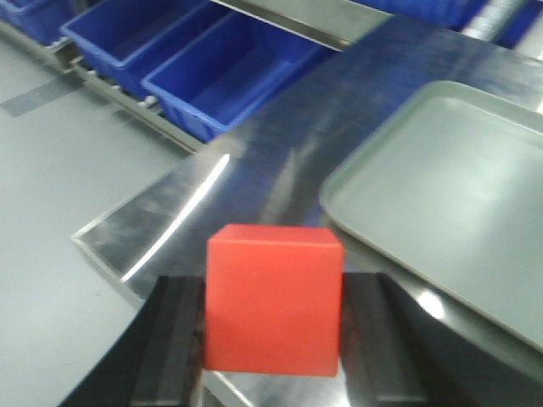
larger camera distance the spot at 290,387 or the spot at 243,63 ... spot at 243,63
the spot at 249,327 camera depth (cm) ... 10
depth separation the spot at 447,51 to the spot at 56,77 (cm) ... 117
